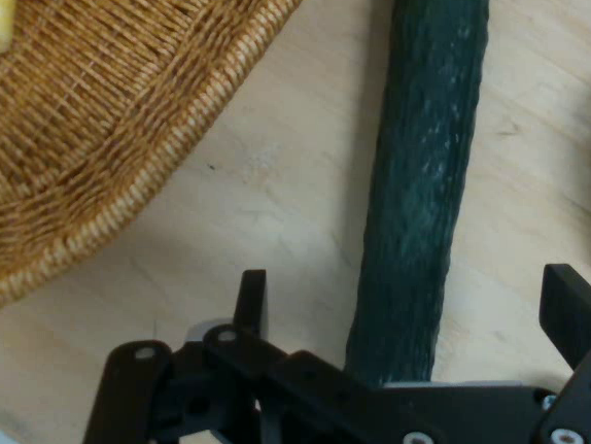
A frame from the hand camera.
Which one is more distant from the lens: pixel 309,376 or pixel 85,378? Pixel 85,378
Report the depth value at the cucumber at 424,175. 23.7 centimeters
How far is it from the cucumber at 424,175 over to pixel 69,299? 15.7 centimeters
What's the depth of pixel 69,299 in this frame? 26.8 centimeters
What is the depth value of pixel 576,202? 27.4 centimeters
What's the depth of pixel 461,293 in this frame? 27.1 centimeters
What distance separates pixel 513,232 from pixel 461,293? 3.5 centimeters
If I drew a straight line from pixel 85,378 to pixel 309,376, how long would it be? 18.1 centimeters
